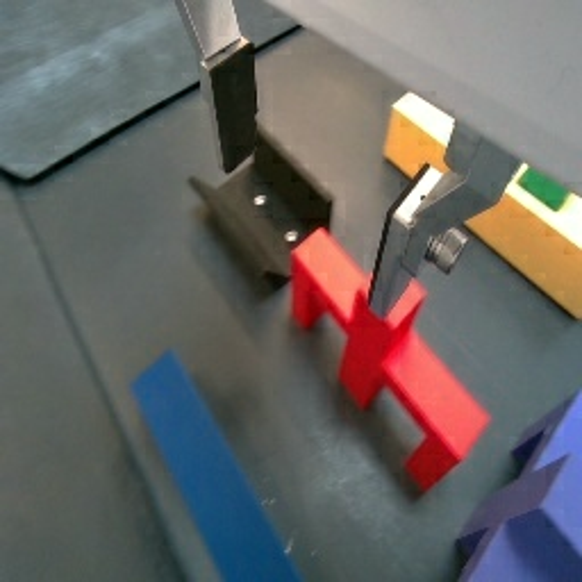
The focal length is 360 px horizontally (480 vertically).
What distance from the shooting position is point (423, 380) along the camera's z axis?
0.759 feet

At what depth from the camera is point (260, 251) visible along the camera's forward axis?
13.33 inches

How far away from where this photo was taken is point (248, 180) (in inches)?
15.67

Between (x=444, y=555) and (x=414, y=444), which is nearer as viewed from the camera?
(x=444, y=555)

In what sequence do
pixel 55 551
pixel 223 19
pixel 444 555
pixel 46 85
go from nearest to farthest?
pixel 223 19, pixel 55 551, pixel 444 555, pixel 46 85

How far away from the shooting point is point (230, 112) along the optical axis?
15.6 centimetres

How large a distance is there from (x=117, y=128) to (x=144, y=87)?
0.052m

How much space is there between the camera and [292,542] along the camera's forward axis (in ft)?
0.823

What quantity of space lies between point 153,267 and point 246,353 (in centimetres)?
12.2

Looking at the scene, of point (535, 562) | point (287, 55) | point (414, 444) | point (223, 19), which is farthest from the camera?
point (287, 55)

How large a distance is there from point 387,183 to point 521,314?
17.0 cm

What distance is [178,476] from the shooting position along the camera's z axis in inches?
9.24

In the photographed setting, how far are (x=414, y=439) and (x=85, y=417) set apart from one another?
0.258 meters

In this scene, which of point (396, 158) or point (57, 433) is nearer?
point (57, 433)

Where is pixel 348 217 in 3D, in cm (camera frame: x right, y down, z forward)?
(7.0, -6.0, 38.4)

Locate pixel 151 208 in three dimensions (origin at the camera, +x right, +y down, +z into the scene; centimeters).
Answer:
(-14.7, -6.8, 39.0)

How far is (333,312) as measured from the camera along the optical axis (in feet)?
0.866

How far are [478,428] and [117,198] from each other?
383mm

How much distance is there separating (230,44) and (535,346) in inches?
12.69

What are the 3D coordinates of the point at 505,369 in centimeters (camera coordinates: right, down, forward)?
(19.4, 5.2, 30.8)

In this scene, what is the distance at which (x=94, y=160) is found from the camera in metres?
0.424

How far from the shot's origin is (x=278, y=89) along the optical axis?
48.4cm

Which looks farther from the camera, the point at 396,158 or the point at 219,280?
the point at 396,158
